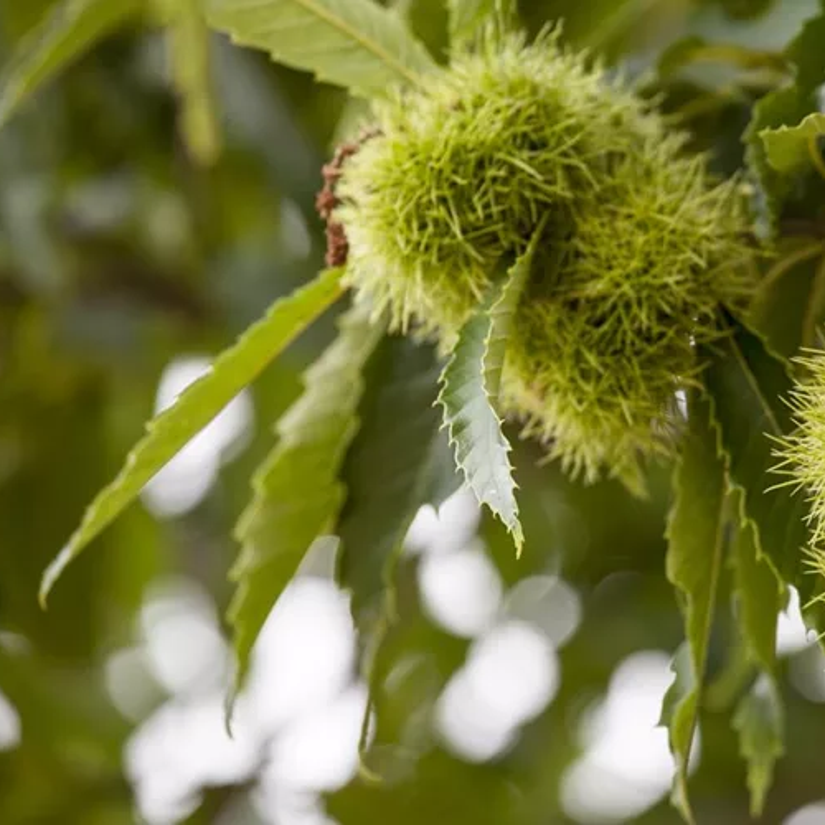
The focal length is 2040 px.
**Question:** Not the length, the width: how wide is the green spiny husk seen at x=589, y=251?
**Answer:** Best guess: 2.6in.

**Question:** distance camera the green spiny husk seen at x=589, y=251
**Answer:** Roughly 16.3in from the viewpoint.

